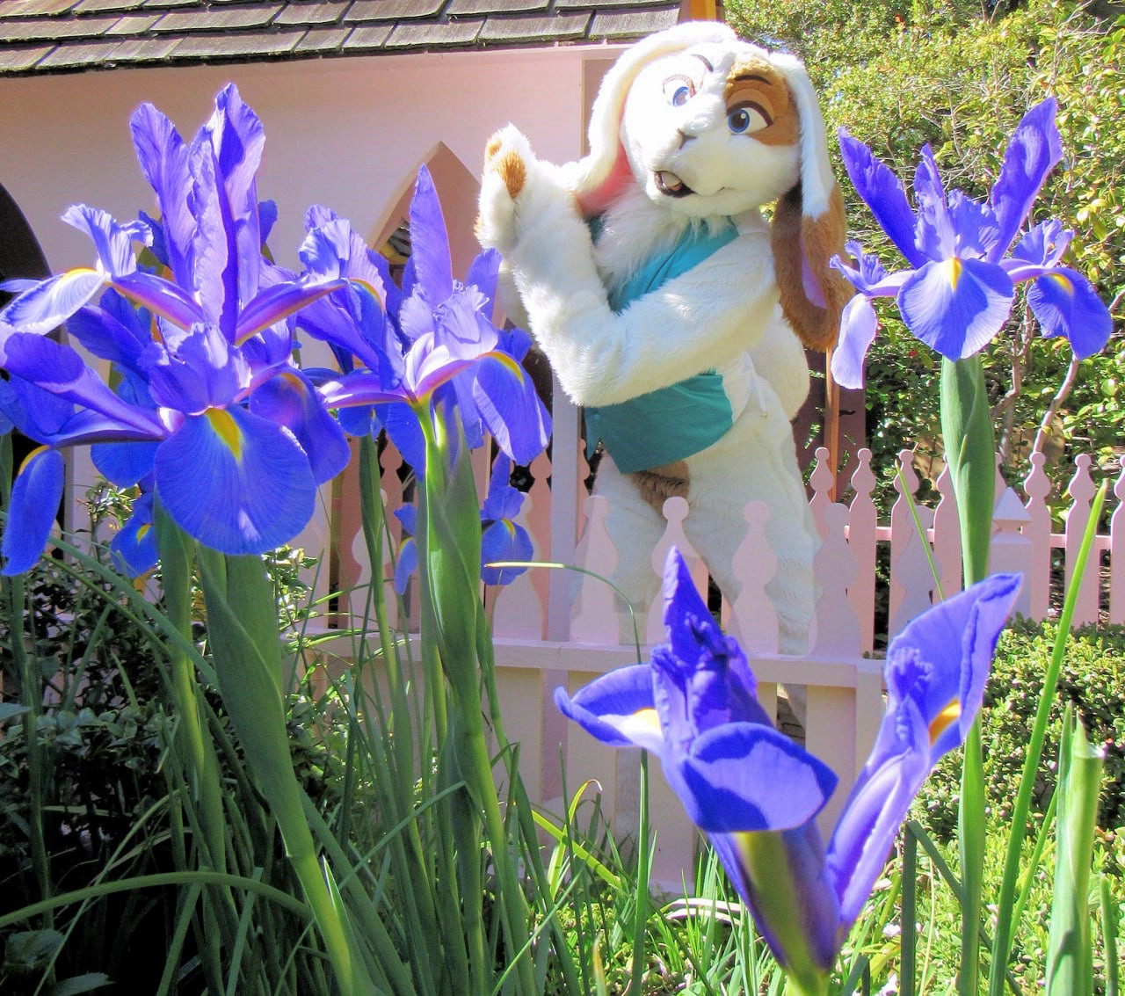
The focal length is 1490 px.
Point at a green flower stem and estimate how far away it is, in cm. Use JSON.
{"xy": [467, 663], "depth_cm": 88.3}
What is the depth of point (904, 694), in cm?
78.0
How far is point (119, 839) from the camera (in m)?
1.156
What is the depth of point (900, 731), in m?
0.782
